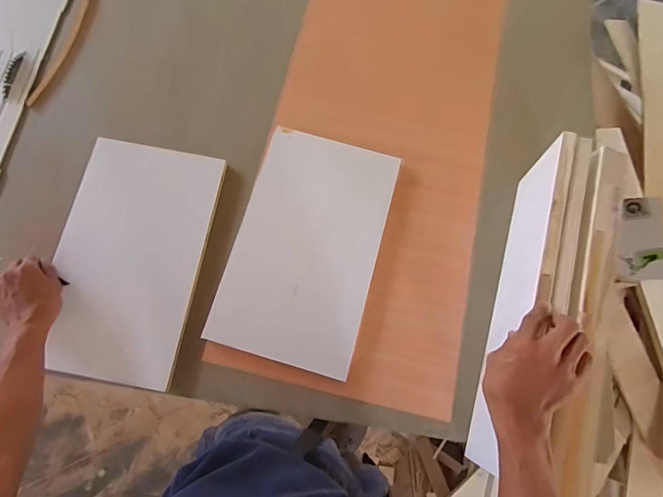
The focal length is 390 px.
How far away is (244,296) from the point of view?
63.5 centimetres

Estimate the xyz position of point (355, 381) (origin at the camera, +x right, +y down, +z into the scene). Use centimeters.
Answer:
(3.7, 21.4, 63.5)

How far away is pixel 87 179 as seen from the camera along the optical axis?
657mm

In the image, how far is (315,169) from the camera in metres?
0.694

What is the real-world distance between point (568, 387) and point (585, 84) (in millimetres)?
609

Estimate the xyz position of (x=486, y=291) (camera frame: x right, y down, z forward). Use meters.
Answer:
(0.260, 0.072, 0.685)

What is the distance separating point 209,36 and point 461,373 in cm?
76.4

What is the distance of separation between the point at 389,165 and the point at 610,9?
5.783 ft

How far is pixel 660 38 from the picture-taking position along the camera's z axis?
1156 mm

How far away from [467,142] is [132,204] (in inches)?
22.94

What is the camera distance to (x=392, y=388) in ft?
2.080

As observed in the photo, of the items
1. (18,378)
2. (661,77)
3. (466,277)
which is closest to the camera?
(18,378)

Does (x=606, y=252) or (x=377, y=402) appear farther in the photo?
(x=377, y=402)

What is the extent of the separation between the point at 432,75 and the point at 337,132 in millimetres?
182

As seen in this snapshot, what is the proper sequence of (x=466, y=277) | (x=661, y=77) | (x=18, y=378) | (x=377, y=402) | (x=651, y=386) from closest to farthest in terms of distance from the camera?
(x=18, y=378) < (x=377, y=402) < (x=466, y=277) < (x=651, y=386) < (x=661, y=77)

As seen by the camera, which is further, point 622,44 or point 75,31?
point 622,44

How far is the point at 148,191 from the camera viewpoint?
65.7 cm

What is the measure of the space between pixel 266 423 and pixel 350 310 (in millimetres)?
214

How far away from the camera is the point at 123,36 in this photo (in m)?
0.740

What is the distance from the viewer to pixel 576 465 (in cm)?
47.2

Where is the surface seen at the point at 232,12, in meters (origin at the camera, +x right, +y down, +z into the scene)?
(-0.196, -0.463, 0.756)

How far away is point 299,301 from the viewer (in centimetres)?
64.5

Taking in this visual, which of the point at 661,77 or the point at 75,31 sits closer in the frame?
the point at 75,31
